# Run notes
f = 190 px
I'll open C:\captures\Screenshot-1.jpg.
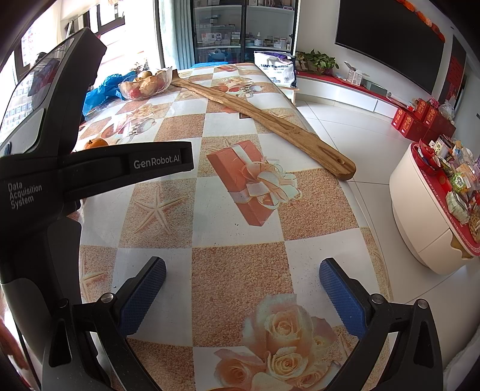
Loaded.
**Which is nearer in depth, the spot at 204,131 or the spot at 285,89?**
the spot at 204,131

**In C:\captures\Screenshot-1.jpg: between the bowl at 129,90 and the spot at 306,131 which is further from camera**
the bowl at 129,90

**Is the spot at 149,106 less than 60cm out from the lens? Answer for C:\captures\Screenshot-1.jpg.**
yep

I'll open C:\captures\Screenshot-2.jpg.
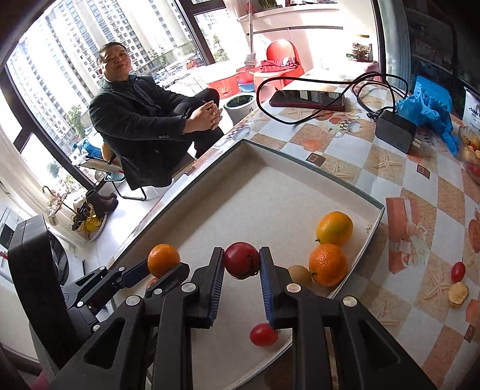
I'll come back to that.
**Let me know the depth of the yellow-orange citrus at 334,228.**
14.8cm

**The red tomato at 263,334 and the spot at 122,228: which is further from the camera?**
the spot at 122,228

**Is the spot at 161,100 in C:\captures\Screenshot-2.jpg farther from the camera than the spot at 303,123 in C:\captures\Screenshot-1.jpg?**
yep

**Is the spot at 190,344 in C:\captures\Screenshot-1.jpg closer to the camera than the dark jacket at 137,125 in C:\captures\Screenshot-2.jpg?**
yep

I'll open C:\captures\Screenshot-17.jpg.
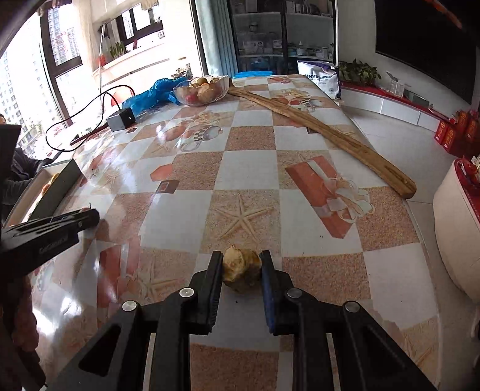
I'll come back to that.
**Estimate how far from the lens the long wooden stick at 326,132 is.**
21.4cm

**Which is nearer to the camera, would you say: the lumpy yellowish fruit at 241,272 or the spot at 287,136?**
the lumpy yellowish fruit at 241,272

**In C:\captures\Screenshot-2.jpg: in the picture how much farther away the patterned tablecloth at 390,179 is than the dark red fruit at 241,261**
7.3cm

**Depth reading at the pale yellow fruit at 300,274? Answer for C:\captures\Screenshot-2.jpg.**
14.1cm

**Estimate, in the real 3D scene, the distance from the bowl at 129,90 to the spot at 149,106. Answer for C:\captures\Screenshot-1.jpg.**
7.5cm

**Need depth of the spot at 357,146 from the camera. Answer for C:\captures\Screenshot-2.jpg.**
22.5cm

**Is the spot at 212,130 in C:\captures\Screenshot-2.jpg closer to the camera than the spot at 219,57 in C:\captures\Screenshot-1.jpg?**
yep

